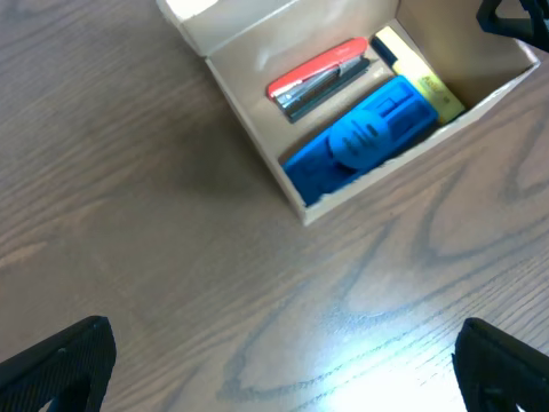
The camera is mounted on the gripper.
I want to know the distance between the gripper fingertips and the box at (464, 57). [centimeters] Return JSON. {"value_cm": 29.7}
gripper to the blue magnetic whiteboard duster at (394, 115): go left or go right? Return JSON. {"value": "right"}
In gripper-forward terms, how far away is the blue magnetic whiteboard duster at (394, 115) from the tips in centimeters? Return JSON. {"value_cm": 25.9}
